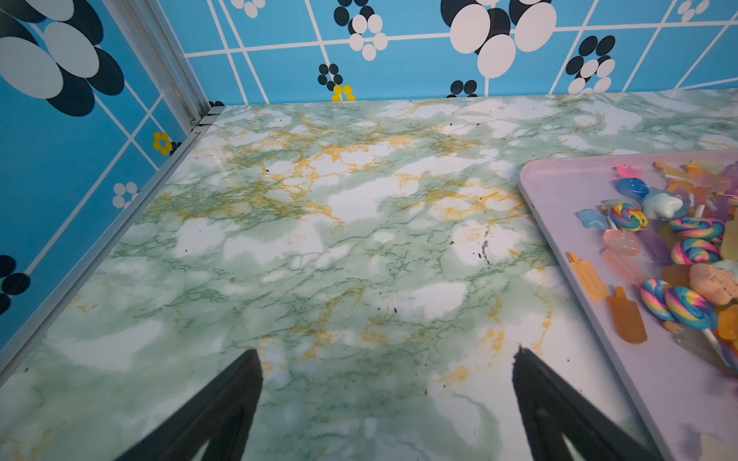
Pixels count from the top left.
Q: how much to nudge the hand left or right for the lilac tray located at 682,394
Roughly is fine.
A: Right: 17 cm.
